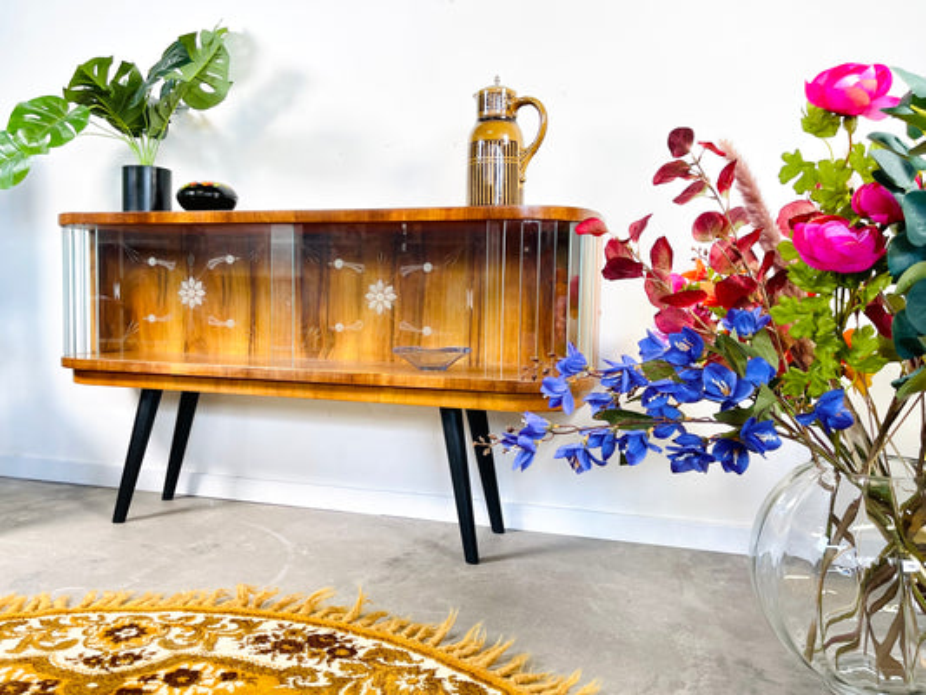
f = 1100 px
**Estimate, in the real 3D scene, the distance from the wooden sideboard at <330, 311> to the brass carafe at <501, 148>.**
0.53 m or so.

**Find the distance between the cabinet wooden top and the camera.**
Estimated at 2.39 m.

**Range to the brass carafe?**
Estimated at 2.36 m.

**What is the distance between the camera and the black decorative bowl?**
It's about 2.60 m away.

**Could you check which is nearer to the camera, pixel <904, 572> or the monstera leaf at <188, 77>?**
Pixel <904, 572> is closer to the camera.

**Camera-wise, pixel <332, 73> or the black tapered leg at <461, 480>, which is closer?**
The black tapered leg at <461, 480> is nearer the lens.

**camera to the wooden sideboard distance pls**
About 2.49 m.

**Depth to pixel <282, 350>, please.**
About 2.52 m.

